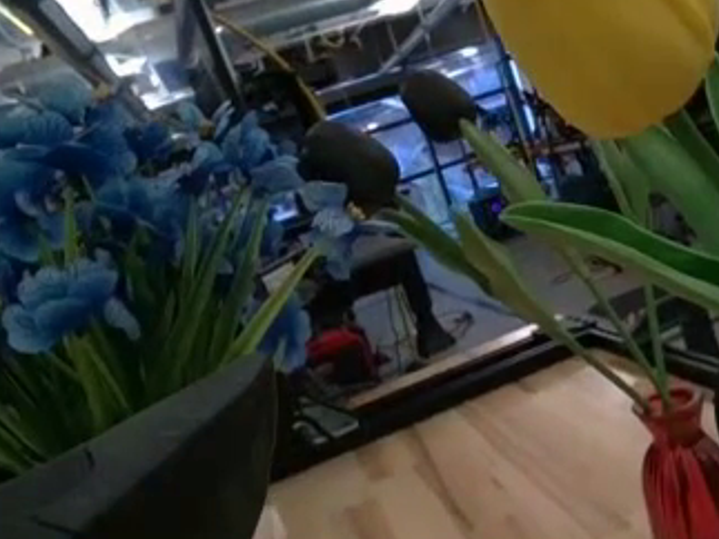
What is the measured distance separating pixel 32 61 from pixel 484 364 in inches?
195.20

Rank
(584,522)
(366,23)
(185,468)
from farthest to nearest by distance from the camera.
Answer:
(366,23) → (584,522) → (185,468)

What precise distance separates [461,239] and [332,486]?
0.43 meters

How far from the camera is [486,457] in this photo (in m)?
0.62

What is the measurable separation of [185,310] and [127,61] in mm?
5065

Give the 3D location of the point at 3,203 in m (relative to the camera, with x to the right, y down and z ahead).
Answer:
(-0.113, -0.021, 0.244)

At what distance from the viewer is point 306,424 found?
78.6 centimetres

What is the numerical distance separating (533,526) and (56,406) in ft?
1.17

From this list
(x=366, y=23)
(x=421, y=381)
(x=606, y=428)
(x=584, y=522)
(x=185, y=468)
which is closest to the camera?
(x=185, y=468)

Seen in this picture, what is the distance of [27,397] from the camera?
244 millimetres

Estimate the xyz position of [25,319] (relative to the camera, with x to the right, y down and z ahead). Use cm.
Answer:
(-9.7, 1.5, 22.2)

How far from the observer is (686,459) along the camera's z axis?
0.36m

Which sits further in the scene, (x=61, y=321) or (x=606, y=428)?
(x=606, y=428)

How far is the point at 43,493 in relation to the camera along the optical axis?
0.07m

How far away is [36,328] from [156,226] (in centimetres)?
5.0

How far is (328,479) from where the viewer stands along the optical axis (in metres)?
0.70

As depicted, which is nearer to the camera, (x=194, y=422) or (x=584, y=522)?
(x=194, y=422)

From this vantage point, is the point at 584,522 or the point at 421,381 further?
the point at 421,381

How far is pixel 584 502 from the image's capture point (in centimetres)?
49.6

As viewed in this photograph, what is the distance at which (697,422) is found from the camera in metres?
0.35

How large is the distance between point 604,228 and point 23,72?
17.996 ft

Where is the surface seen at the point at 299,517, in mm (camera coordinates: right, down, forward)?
(-51, 217, 643)

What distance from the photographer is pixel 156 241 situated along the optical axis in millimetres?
254
